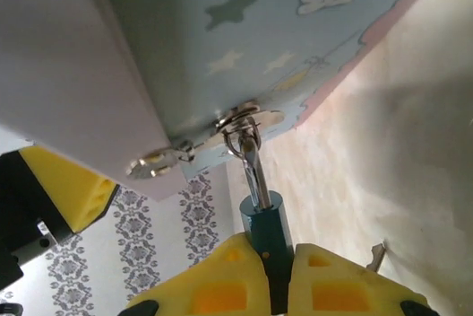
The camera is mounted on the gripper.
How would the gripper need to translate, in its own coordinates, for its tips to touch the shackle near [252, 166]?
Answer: 0.7 centimetres to the left, 2.9 centimetres up, 0.1 centimetres forward
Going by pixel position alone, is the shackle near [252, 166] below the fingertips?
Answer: no
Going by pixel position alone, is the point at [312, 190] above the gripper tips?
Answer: yes
